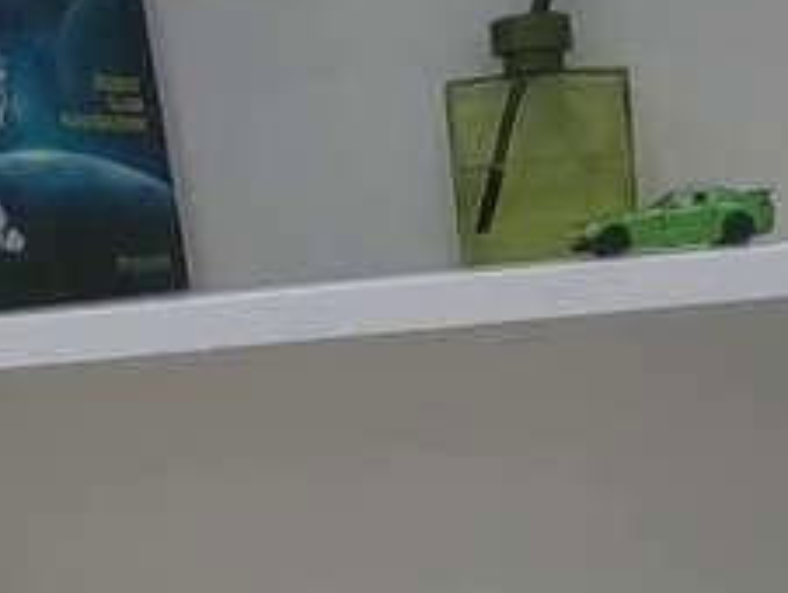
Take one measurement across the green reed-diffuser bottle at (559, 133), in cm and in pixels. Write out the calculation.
Real span ≈ 8.7 cm
Edge pixels: (450, 143), (630, 128)
Apparent span = sqrt((630 - 450)^2 + (143 - 128)^2) = 181 px
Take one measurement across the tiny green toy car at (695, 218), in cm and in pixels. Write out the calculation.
Real span ≈ 7.5 cm
Edge pixels: (582, 229), (773, 212)
Apparent span = sqrt((773 - 582)^2 + (229 - 212)^2) = 192 px
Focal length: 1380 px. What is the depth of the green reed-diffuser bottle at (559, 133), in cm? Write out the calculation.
Depth = focal length * real span / apparent span = 1380 * 8.7 / 181 = 66.3 cm
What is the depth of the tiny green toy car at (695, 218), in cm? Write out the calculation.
Depth = focal length * real span / apparent span = 1380 * 7.5 / 192 = 53.9 cm
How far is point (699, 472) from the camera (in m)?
0.729
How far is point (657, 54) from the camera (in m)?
0.695
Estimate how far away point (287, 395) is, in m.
0.723
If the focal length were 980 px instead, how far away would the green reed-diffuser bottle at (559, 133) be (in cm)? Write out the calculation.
Depth = focal length * real span / apparent span = 980 * 8.7 / 181 = 47.1 cm
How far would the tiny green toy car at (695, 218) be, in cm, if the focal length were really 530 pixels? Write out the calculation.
Depth = focal length * real span / apparent span = 530 * 7.5 / 192 = 20.7 cm
